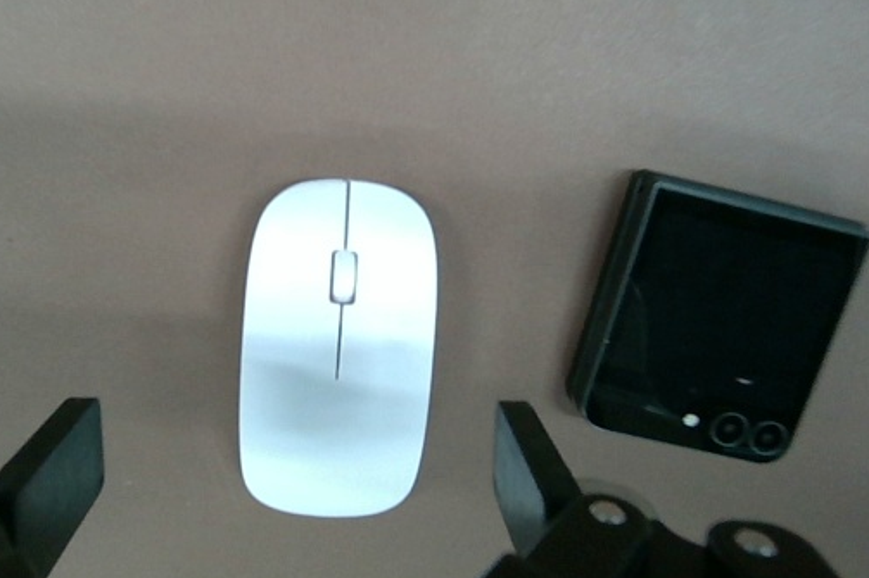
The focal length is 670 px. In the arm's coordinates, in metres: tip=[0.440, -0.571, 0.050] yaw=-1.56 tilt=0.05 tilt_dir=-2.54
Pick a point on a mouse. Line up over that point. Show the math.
Mouse: at (341, 299)
Spot straight below the gripper: (302, 389)
Gap right in the picture ~ 0.011 m
Gap up in the picture ~ 0.026 m
Picture right, in the arm's axes = (cos(yaw), sin(yaw)) = (cos(-1.56), sin(-1.56)) = (0.011, -1.000)
Picture up, in the arm's axes = (-sin(yaw), cos(yaw)) = (1.000, 0.011)
Move = gap right * picture right + gap up * picture up = 0.011 * (0.011, -1.000) + 0.026 * (1.000, 0.011) = (0.026, -0.011) m
Target = tip + move = (0.440, -0.571) + (0.026, -0.011) = (0.466, -0.582) m
Distance to move = sqrt(0.026**2 + (-0.011)**2) = 0.028 m
Lined up to begin with (within 0.02 m)? 0.028 >= 0.02, so no
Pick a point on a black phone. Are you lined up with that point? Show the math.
Black phone: at (724, 285)
Spot straight below the gripper: (302, 389)
Gap right in the picture ~ 0.130 m
Gap up in the picture ~ 0.024 m
Picture right, in the arm's axes = (cos(yaw), sin(yaw)) = (cos(-1.56), sin(-1.56)) = (0.011, -1.000)
Picture up, in the arm's axes = (-sin(yaw), cos(yaw)) = (1.000, 0.011)
Move = gap right * picture right + gap up * picture up = 0.130 * (0.011, -1.000) + 0.024 * (1.000, 0.011) = (0.025, -0.130) m
Target = tip + move = (0.440, -0.571) + (0.025, -0.130) = (0.465, -0.701) m
Distance to move = sqrt(0.025**2 + (-0.130)**2) = 0.132 m
Lined up (within 0.02 m)? 0.132 >= 0.02, so no
